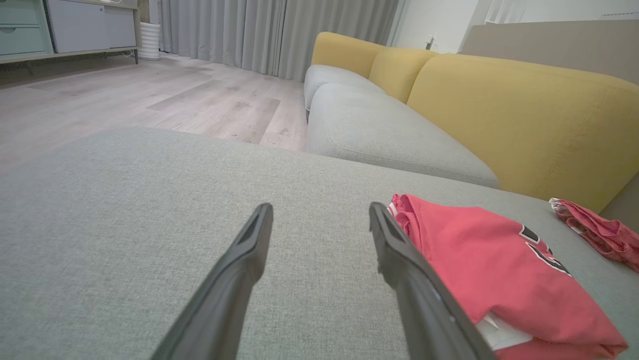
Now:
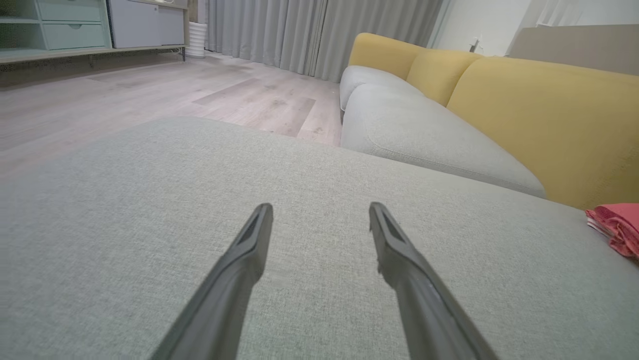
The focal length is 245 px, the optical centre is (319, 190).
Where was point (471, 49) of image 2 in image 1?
[427, 46]
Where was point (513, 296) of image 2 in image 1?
hidden
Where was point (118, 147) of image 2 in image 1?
[48, 168]
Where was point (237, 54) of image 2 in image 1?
[196, 55]
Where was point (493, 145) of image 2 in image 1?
[450, 139]
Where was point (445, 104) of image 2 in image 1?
[405, 101]
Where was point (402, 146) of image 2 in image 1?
[363, 146]
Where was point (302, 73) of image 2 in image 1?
[265, 73]
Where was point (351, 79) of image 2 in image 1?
[314, 78]
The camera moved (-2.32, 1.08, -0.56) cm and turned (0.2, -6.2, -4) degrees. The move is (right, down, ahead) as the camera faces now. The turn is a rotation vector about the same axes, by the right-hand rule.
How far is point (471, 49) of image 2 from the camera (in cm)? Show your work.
Same point in image 1: (427, 46)
Lens distortion: small
Corrected for the turn = (427, 46) rotated by (-0.2, 6.2, 4) degrees = (471, 48)
Parallax in y = 48 − 49 = -1 px, too small to triangulate
Depth ≈ 198.1 cm
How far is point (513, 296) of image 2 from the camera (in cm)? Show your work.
Same point in image 1: hidden, so can't triangulate
Depth ≈ 22.3 cm
